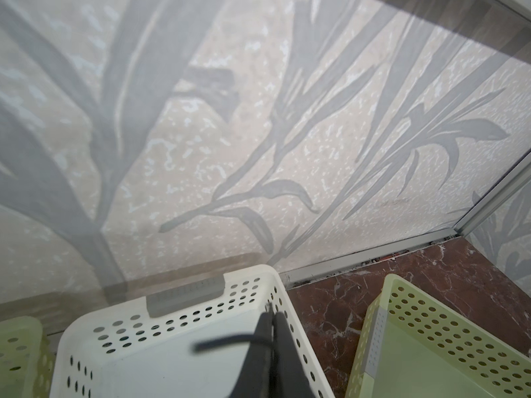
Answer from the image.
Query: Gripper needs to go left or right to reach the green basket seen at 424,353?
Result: The green basket seen at 424,353? right.
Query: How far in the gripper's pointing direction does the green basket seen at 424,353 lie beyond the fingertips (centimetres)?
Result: 13.8 centimetres ahead.
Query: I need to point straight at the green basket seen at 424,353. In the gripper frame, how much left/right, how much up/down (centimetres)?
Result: It's 23.2 centimetres to the right and 25.7 centimetres down.
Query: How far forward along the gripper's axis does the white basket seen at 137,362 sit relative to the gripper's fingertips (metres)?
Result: 0.085 metres from the fingertips.
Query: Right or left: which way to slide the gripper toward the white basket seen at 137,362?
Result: Hmm, left.
